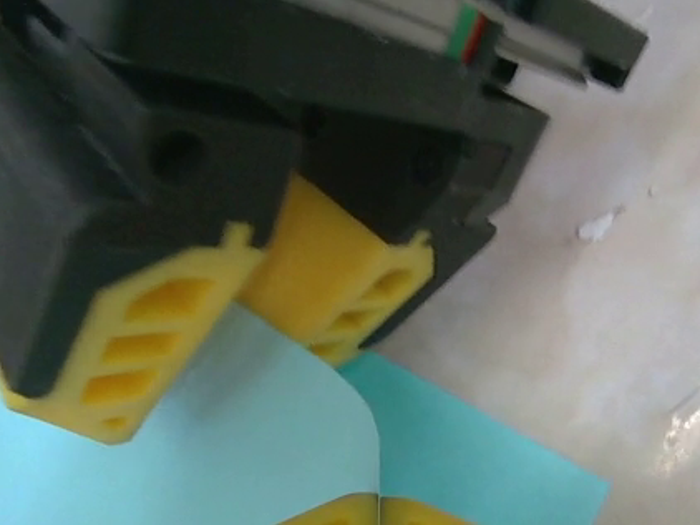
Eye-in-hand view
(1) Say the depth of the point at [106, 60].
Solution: Approx. 7.1 cm.
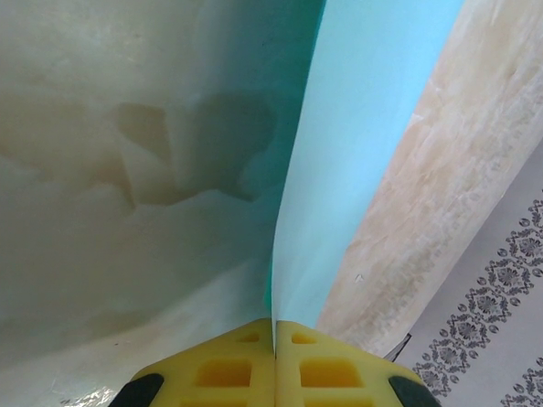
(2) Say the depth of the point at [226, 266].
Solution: Approx. 10.5 cm.
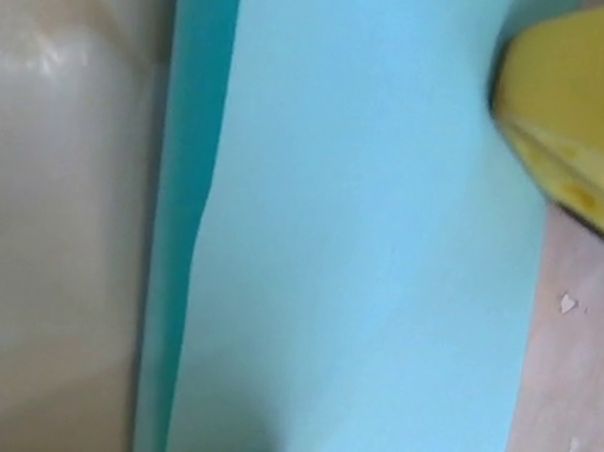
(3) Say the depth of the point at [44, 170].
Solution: Approx. 6.2 cm.
